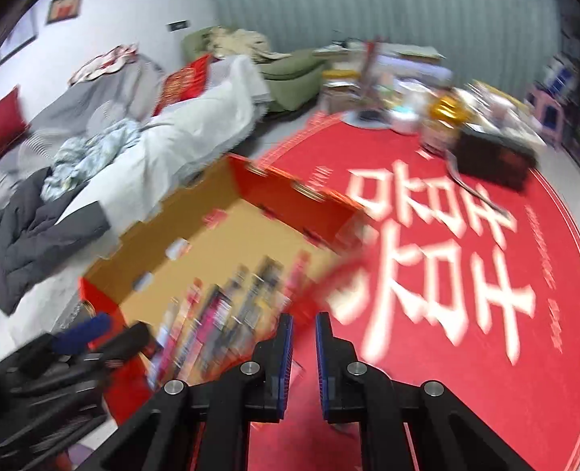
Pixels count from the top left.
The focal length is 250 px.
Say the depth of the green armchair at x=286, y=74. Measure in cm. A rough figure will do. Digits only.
150
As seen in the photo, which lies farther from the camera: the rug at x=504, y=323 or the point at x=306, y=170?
point at x=306, y=170
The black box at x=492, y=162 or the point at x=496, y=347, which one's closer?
point at x=496, y=347
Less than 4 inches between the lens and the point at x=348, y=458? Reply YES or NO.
NO.
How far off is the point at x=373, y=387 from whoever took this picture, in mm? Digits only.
64
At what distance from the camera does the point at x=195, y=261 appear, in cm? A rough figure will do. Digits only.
34
